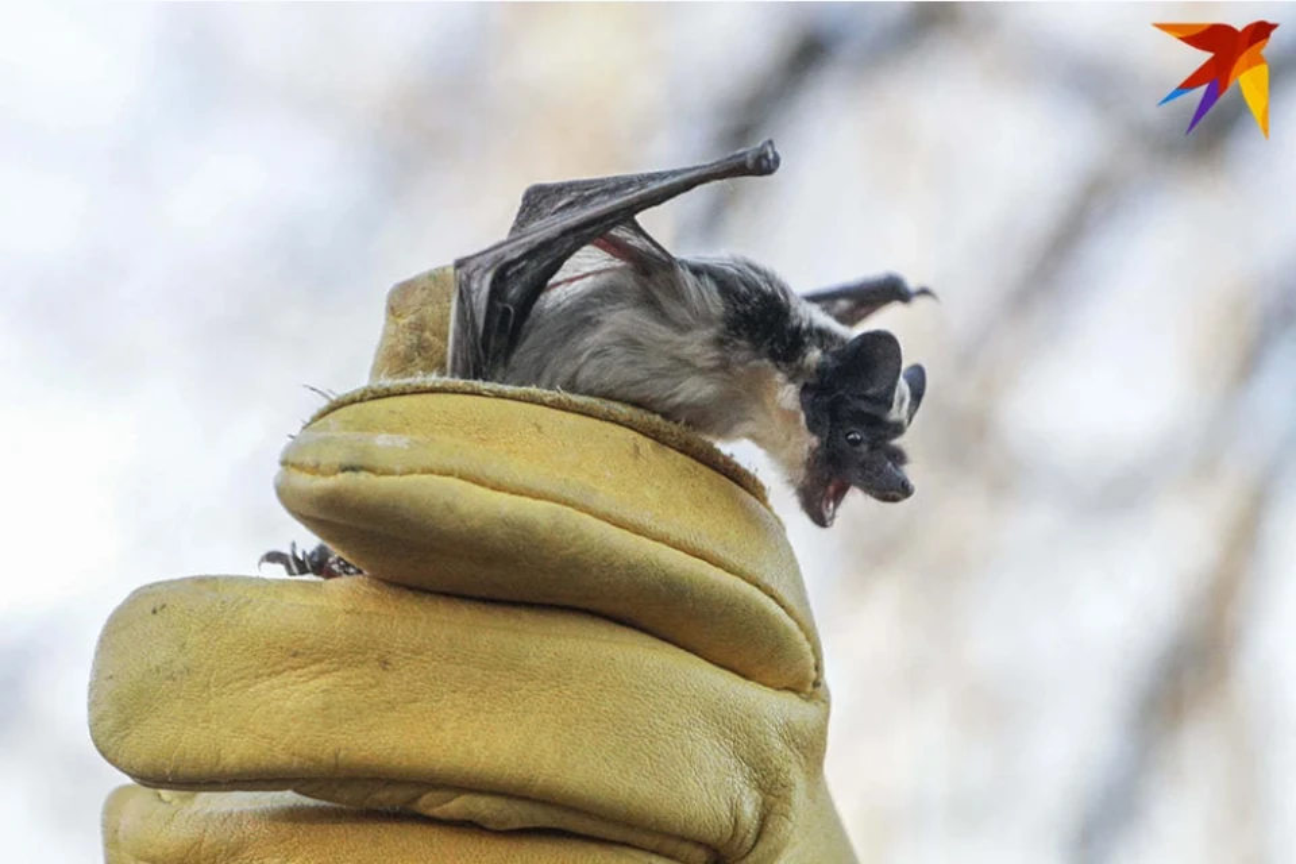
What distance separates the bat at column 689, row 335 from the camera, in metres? Somewhere near 0.22 meters.
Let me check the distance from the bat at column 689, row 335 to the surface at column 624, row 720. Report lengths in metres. 0.06 meters or so.
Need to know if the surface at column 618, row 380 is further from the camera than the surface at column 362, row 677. Yes
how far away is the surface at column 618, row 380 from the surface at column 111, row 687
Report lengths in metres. About 0.07 meters.
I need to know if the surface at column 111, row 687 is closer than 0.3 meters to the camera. Yes
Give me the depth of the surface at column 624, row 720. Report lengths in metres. Somewhere near 0.17 meters.
